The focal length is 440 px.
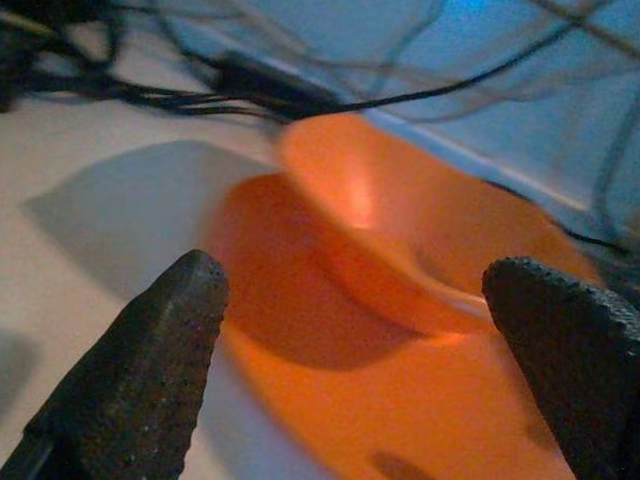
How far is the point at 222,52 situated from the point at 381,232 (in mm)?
296

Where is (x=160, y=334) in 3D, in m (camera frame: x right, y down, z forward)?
(-0.025, 0.015, 0.069)

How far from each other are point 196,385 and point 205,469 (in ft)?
0.245

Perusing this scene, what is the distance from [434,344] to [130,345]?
18.5 centimetres

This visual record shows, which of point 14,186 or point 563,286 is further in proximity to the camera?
point 14,186

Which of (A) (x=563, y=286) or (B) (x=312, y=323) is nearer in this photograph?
(A) (x=563, y=286)

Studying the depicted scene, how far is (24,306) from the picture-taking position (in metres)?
0.166

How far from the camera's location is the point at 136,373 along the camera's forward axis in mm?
62

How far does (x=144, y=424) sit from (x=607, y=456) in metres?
0.070

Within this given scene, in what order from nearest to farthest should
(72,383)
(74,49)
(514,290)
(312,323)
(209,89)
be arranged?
1. (72,383)
2. (514,290)
3. (312,323)
4. (74,49)
5. (209,89)

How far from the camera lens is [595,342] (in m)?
0.069

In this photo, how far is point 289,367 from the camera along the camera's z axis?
17.6 cm

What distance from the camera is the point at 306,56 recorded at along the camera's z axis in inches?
18.18

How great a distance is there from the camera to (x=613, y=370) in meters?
0.065

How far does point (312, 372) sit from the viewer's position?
178 mm

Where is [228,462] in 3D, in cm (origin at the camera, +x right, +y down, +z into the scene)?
(-3.0, 7.3, 14.1)

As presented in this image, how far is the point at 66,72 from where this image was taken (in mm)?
311

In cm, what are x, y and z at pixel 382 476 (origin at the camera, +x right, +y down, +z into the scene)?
(2.2, 8.5, 15.2)

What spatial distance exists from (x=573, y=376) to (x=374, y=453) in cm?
10.6

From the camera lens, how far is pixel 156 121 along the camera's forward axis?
31.8 cm

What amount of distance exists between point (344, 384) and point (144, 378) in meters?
0.130

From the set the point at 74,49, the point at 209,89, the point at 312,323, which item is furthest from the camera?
the point at 209,89

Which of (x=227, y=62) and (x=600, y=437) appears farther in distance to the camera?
(x=227, y=62)
